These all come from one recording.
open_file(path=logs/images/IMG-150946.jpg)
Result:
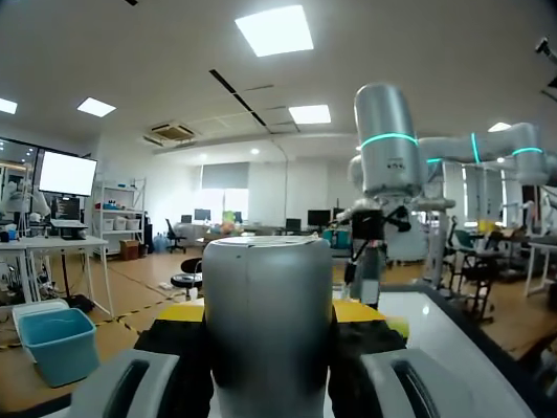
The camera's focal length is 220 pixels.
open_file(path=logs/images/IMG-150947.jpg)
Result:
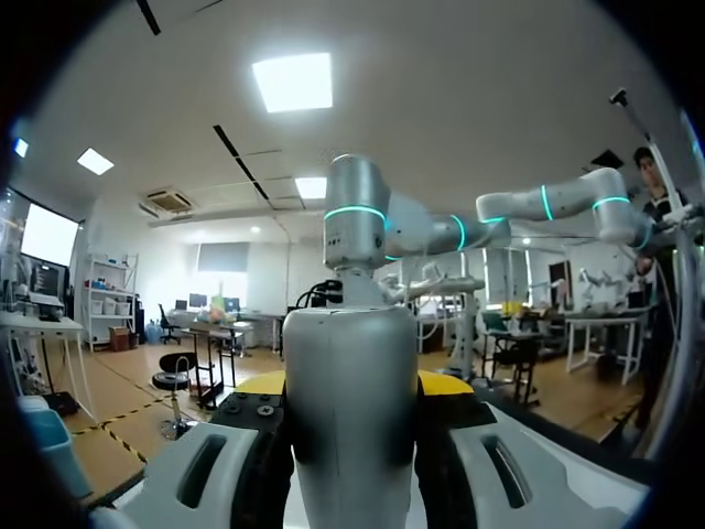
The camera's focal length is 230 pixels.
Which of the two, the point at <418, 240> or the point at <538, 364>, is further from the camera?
the point at <538, 364>
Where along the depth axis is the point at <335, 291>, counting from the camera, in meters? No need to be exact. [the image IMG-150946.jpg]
0.7 meters
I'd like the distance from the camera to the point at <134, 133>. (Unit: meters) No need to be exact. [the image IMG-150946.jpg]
3.7 meters
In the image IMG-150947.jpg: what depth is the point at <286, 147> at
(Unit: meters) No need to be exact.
2.2 meters
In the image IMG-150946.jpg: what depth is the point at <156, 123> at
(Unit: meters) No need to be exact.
3.4 meters
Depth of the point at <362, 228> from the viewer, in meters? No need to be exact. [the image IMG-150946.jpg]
0.3 meters
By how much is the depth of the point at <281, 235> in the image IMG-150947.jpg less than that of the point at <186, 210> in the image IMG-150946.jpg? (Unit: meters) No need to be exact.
1.0 meters
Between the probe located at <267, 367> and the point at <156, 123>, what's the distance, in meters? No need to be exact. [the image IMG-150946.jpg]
4.3 meters
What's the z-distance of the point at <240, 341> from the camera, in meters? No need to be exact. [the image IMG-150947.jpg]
4.3 meters
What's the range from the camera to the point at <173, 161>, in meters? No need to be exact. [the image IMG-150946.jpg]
5.3 meters
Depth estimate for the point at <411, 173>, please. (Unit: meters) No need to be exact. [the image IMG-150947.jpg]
2.8 meters
